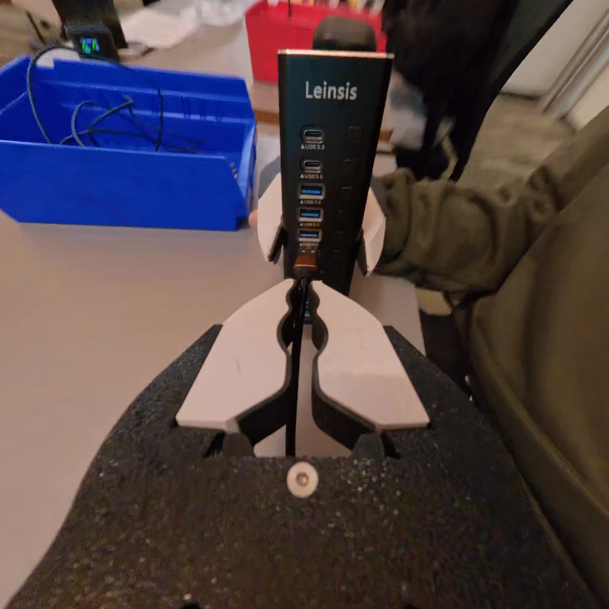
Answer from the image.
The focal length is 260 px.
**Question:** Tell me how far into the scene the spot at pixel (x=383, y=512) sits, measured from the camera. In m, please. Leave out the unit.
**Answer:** 0.045

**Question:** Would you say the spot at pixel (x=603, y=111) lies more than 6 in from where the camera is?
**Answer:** yes

